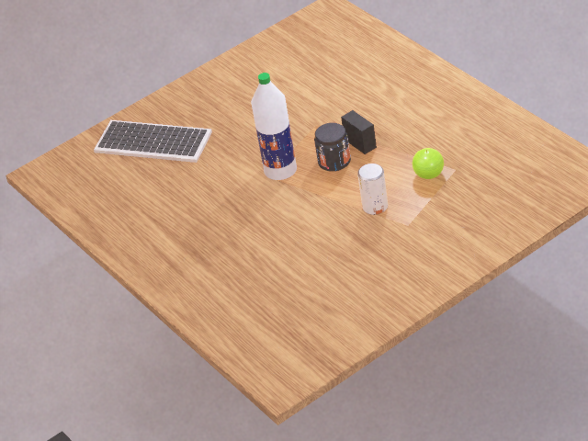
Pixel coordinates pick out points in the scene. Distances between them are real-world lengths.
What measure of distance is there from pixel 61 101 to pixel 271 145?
170.0 centimetres

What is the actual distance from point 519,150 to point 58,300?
1.55 meters

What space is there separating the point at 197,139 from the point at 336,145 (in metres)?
0.43

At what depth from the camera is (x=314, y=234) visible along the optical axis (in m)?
4.34

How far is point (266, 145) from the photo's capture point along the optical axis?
14.570 feet

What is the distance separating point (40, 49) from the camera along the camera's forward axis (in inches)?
243.98

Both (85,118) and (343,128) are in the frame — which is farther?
(85,118)

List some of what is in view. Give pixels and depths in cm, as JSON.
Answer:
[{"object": "jar", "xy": [332, 147], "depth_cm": 445.0}, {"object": "box", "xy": [359, 131], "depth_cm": 450.2}]

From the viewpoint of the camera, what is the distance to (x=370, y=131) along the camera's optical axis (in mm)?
4514

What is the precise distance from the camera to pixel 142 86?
5947 mm

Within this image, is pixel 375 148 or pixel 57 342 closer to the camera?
pixel 375 148

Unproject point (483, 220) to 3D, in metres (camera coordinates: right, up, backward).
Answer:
(0.476, 0.001, -4.296)

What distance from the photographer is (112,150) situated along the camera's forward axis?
4.68 meters

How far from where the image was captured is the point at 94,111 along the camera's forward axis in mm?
5877

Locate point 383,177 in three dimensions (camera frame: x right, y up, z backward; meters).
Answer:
(0.225, 0.107, -4.302)

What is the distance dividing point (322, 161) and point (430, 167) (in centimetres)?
29.3

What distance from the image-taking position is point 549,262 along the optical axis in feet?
16.54

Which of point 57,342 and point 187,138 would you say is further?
point 57,342
